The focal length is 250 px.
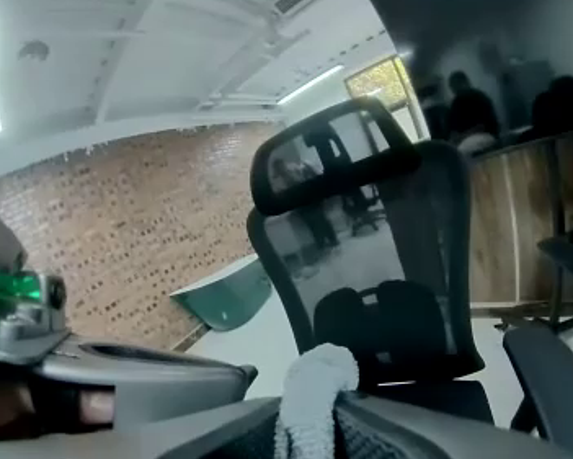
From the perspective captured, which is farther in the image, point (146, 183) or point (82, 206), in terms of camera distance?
point (146, 183)

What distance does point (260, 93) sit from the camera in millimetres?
3798

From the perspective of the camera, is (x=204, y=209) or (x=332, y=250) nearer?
(x=332, y=250)

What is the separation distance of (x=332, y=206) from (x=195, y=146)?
341.1cm

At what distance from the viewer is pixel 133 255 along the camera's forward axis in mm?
2515

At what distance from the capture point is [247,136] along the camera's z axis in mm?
4160

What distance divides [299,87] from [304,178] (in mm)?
4361

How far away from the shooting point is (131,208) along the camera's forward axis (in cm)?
262.4

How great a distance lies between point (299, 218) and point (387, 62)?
407.0cm

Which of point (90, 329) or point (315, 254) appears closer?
point (315, 254)

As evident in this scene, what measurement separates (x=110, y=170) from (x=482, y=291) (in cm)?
354.1

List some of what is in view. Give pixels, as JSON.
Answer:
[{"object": "grey cloth", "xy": [319, 378]}]

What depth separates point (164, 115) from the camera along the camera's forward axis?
3.128 meters

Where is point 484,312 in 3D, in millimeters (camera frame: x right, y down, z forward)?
(1167, 451, 1138)

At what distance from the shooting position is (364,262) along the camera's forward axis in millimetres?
505

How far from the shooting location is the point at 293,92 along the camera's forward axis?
428.7 centimetres

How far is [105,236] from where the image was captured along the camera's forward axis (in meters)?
2.350

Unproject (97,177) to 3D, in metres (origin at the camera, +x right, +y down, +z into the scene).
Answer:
(-2.091, -0.647, 2.414)
